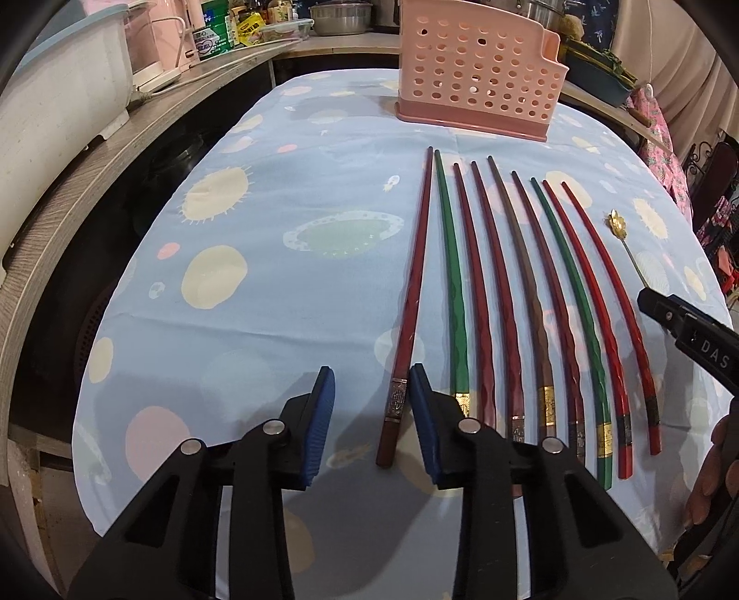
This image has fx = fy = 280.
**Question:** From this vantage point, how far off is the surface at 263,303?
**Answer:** 14.6 centimetres

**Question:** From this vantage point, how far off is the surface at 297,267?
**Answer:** 15.8 centimetres

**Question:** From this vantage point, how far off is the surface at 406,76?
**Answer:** 21.6 centimetres

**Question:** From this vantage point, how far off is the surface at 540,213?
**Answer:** 18.4 centimetres

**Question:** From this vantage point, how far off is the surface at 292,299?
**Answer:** 14.7 centimetres

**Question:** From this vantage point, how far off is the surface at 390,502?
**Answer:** 9.7 centimetres

